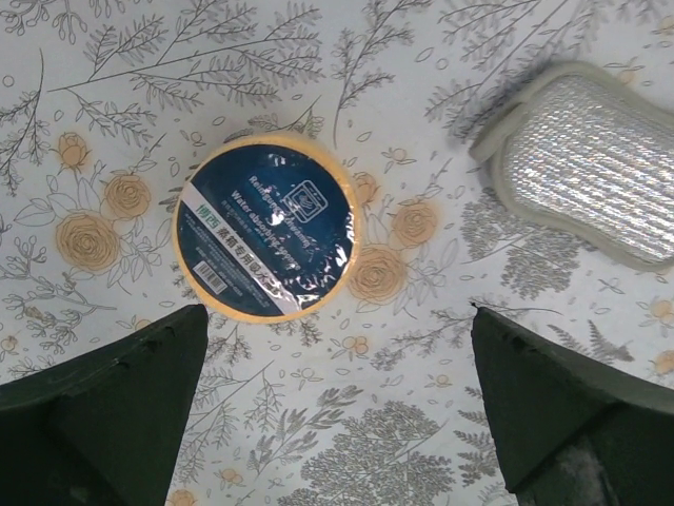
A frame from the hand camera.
* **pixel [100, 167] depth value:** 0.271m
* **pixel [416, 367] distance from lens:** 0.314m
* **pixel [172, 463] or pixel [422, 367] nearer camera:** Pixel [172, 463]
